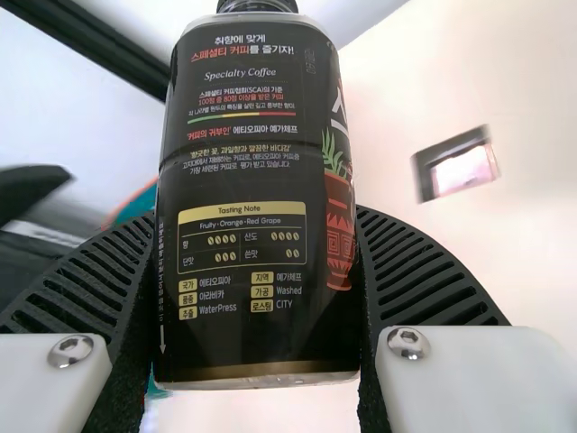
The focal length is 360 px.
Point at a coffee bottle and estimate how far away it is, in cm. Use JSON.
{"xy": [257, 198], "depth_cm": 8.8}
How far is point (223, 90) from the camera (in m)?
0.10
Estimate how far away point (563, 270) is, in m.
0.22
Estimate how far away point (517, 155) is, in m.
0.26
